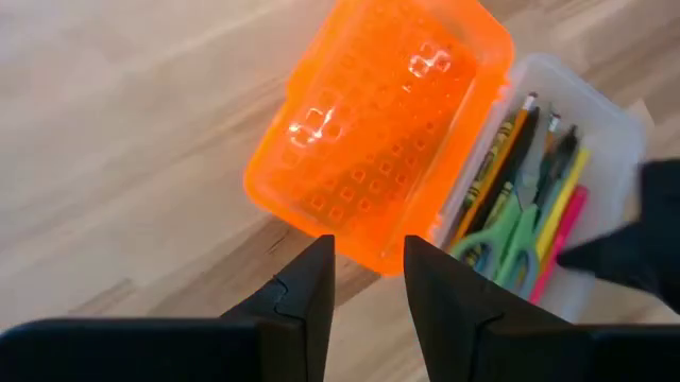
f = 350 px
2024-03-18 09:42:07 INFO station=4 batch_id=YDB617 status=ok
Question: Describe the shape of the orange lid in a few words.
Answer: Rectangular with rounded corners

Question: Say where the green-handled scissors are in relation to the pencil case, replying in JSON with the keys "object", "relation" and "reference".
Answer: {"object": "green-handled scissors", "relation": "in", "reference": "pencil case"}

Question: lateral delta fingertips to the pink marker at pixel x=561, y=239
Answer: Looks like 18 cm right.

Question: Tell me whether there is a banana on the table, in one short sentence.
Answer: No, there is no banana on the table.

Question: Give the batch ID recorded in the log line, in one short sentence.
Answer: The batch ID is YDB617.

